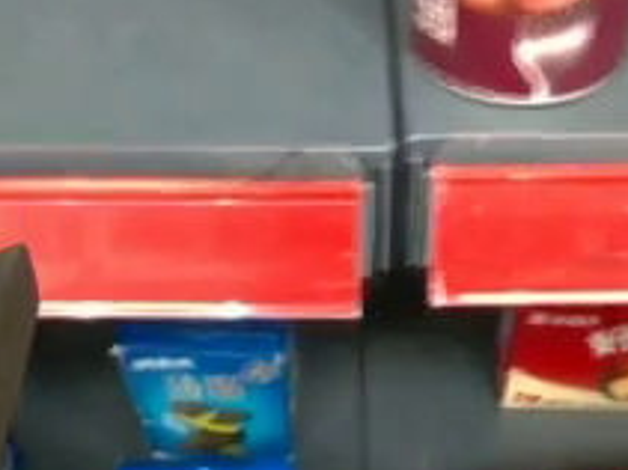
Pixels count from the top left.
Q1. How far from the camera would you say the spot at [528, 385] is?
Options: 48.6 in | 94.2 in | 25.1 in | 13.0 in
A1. 25.1 in

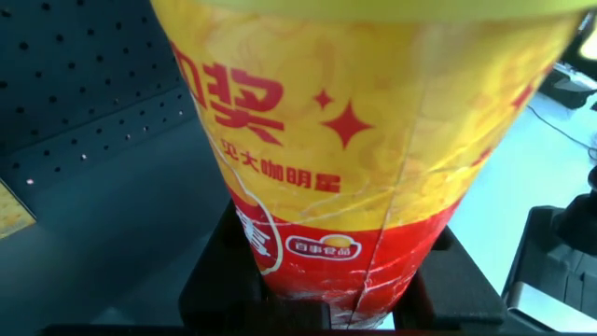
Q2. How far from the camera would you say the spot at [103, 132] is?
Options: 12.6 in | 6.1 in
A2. 12.6 in

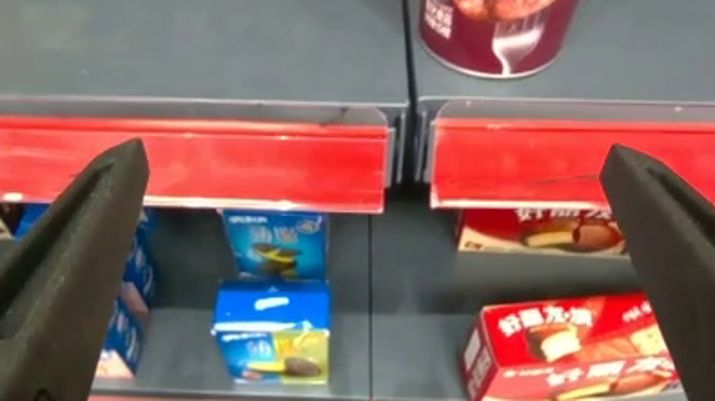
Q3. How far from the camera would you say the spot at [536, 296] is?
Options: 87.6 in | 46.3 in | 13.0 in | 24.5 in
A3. 24.5 in

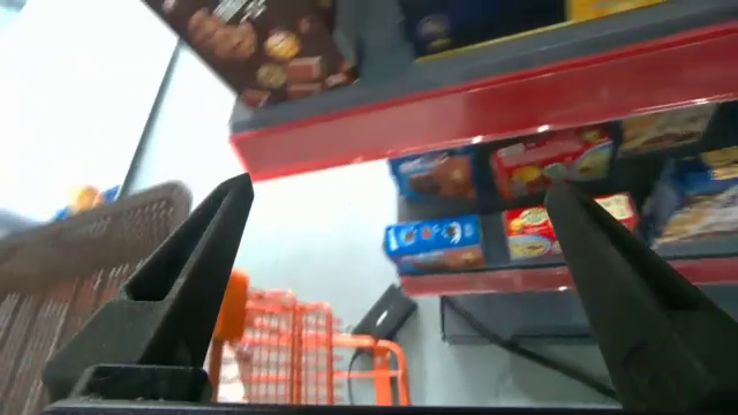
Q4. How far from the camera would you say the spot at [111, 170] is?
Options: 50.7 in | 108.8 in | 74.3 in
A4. 74.3 in

